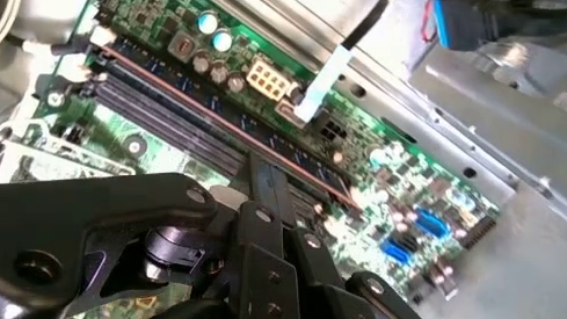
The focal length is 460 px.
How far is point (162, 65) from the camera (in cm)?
20.1
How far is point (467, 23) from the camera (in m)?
0.178
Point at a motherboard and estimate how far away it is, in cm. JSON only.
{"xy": [176, 87], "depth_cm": 19.4}
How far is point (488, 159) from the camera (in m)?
0.262
